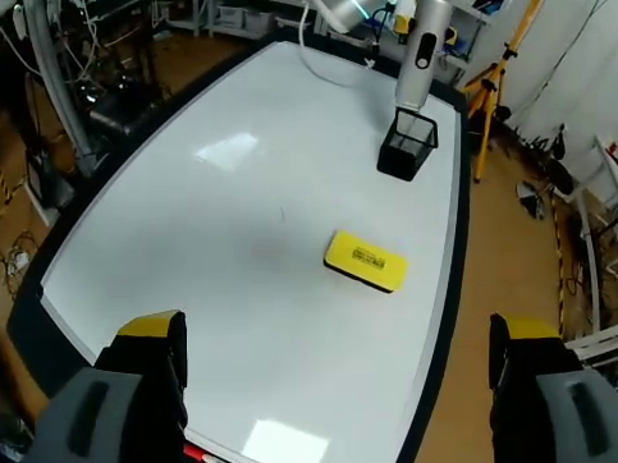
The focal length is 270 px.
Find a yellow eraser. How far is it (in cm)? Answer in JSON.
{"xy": [358, 258], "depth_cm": 35.2}
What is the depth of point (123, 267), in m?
0.285
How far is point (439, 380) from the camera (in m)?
0.294
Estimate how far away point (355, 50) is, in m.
0.766
